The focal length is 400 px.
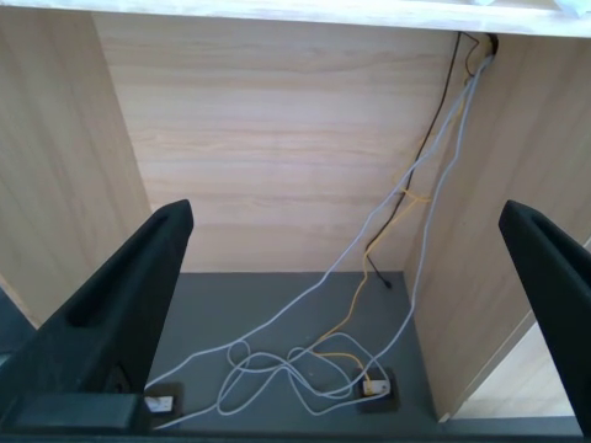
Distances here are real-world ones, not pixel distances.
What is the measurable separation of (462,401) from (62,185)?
88.9 cm

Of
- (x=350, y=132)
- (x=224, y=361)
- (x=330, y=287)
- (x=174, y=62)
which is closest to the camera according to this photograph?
(x=174, y=62)

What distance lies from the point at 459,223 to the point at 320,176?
1.130ft

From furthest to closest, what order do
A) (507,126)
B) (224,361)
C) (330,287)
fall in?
(330,287)
(224,361)
(507,126)

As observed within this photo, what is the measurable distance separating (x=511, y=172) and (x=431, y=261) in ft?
1.290

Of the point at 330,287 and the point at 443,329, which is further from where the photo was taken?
the point at 330,287

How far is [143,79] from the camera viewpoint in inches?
33.85

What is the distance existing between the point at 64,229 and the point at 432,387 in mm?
907

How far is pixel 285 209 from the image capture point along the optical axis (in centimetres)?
111.0

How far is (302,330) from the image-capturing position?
1.159 m

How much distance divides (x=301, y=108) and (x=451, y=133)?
345 mm

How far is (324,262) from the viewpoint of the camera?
126.0 cm

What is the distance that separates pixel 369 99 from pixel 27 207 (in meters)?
0.645

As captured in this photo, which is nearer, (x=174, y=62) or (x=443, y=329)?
(x=174, y=62)

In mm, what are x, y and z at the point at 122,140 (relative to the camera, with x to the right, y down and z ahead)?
(-363, -168, 918)

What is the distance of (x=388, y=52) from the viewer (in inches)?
32.41

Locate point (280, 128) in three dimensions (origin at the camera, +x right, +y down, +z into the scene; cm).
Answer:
(-3.1, -20.2, 93.9)

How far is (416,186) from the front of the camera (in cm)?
105.5

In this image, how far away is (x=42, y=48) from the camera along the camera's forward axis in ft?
2.126

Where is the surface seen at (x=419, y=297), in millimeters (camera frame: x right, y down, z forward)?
(349, 215, 1149)

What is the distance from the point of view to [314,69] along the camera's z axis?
2.782 ft

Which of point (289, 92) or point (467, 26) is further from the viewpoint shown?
point (289, 92)

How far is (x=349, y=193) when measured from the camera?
42.29 inches
